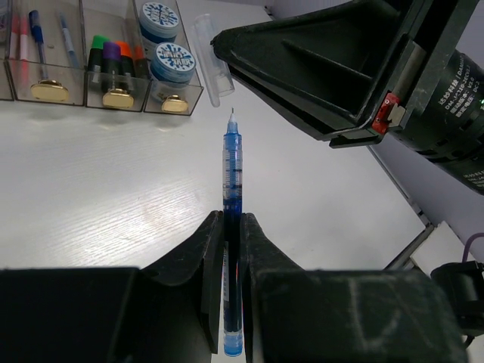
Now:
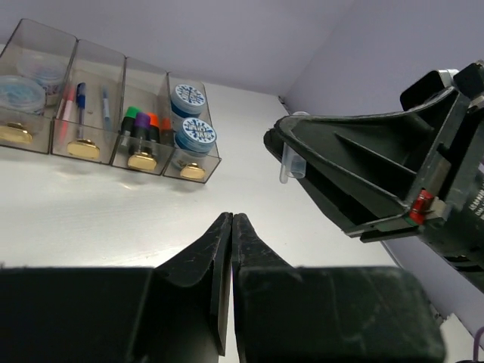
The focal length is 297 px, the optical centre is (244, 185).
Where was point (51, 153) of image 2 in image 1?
[16, 99]
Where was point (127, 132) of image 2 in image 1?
[97, 67]
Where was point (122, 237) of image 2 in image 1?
[110, 180]
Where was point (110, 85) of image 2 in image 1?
[67, 11]
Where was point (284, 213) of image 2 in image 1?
[277, 139]
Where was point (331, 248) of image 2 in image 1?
[326, 170]
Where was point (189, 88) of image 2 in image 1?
[159, 7]
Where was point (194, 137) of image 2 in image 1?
[171, 65]
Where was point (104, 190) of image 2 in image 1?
[83, 134]
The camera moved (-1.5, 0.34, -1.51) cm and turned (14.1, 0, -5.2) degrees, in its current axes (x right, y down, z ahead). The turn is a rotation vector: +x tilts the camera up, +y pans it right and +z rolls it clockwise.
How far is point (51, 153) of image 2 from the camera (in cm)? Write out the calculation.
In image 1: (16, 99)
Lens distortion: small
With the camera's turn undone = (16, 99) rotated by (-14.1, 0, 5.2) degrees = (32, 155)
Disparity in x = 32 - 51 = -19 px
Pixels from centre = 32 - 244 = -212 px
Depth = (focal length × move right - pixels from centre × move ahead) / disparity = (297 × (-1.5) - (-212) × (-1.51)) / (-19) = (-445.5 - 320.12) / (-19) = -765.62 / (-19) = 40.3 cm
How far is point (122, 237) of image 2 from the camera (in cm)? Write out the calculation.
In image 1: (110, 180)
Lens distortion: small
With the camera's turn undone = (110, 180) rotated by (-14.1, 0, 5.2) degrees = (105, 242)
Disparity in x = 105 - 122 = -17 px
Pixels from centre = 105 - 244 = -139 px
Depth = (focal length × move right - pixels from centre × move ahead) / disparity = (297 × (-1.5) - (-139) × (-1.51)) / (-17) = (-445.5 - 209.89) / (-17) = -655.39 / (-17) = 38.6 cm
